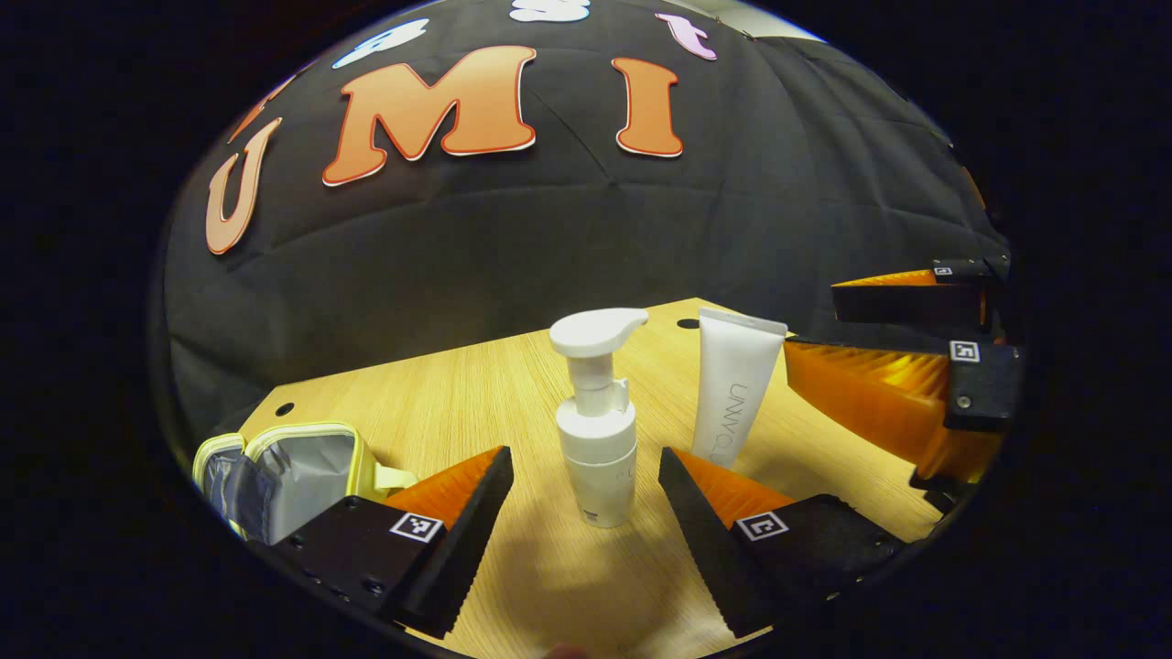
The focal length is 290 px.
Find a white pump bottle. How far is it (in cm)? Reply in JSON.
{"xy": [588, 335], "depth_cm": 12.9}
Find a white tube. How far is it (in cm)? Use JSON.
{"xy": [743, 340], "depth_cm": 15.9}
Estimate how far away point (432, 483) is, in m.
0.098
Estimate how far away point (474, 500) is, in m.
0.090
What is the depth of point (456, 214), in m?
0.431
